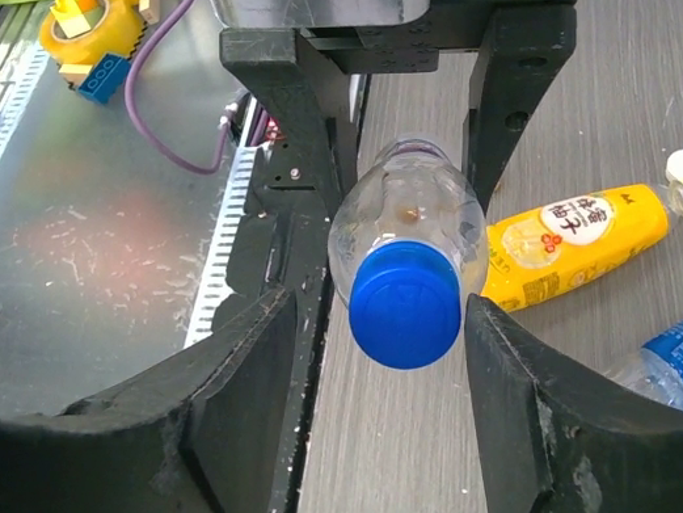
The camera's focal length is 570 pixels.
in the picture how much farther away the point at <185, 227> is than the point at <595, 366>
It's 18.2 cm farther away.
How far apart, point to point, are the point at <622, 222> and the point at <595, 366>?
I'd say 11.2 cm.
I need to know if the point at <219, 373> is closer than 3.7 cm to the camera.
No.
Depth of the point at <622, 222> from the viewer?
Maybe 41.3 cm.
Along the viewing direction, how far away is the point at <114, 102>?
The point at <114, 102> sits about 72.6 cm away.
